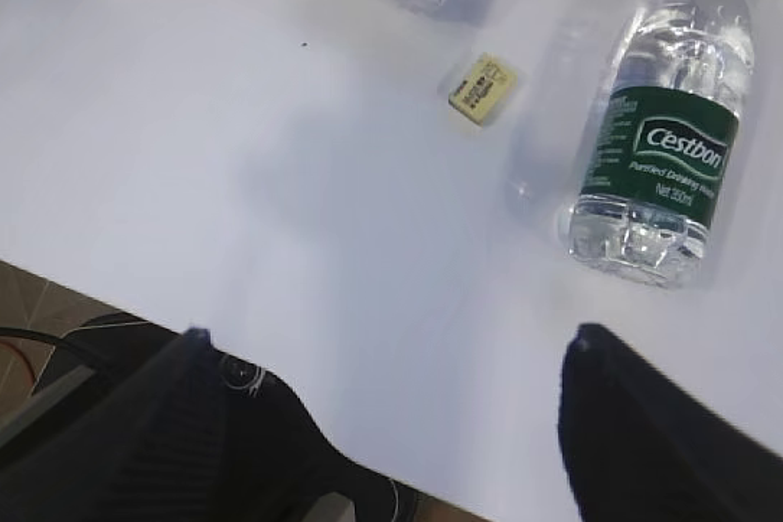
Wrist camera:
[INFO] the small eraser width, estimated: 22 millimetres
[INFO] the small eraser overall length: 33 millimetres
[INFO] the small eraser depth: 372 millimetres
